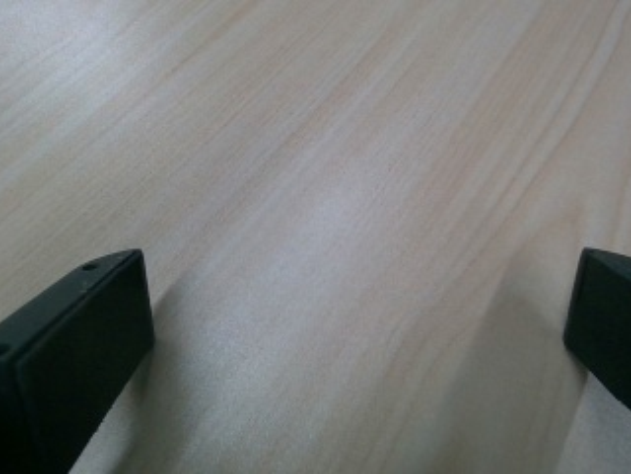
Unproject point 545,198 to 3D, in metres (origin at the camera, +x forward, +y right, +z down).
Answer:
(0.115, 0.062, -0.010)

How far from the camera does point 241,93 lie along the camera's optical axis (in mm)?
131

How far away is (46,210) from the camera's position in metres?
0.113

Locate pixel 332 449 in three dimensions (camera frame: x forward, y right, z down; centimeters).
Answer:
(8.7, 0.3, 4.3)

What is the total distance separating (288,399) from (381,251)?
41 mm

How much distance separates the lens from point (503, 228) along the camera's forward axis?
11.1cm

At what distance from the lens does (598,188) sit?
0.116m

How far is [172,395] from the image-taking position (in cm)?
9.2

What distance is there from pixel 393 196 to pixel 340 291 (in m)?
0.031

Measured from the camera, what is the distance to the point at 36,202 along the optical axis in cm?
11.4

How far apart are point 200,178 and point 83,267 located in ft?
0.156

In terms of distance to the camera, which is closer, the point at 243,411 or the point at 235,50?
the point at 243,411

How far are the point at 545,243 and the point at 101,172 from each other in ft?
0.393

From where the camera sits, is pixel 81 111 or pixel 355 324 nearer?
pixel 355 324

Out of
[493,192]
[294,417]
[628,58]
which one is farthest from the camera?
[628,58]

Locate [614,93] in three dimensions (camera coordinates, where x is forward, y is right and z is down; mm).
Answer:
(132, 93, -45)

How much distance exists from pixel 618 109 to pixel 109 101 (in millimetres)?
155

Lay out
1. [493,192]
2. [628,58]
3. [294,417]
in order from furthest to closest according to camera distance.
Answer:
1. [628,58]
2. [493,192]
3. [294,417]

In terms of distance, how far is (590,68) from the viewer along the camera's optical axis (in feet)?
0.450

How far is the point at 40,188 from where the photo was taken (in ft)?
0.380

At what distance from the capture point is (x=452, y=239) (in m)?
0.109

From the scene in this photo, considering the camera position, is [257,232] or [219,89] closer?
[257,232]

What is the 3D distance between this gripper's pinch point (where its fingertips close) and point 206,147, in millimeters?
53

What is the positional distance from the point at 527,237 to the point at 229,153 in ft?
0.272

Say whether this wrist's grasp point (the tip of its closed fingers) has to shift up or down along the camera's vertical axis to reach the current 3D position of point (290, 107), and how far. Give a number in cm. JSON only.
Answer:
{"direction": "up", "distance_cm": 4.6}

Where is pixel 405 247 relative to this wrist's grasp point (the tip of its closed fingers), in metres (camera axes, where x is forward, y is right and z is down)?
(-0.005, 0.013, -0.005)

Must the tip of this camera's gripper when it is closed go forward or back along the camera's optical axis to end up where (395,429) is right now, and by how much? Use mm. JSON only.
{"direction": "back", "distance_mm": 25}
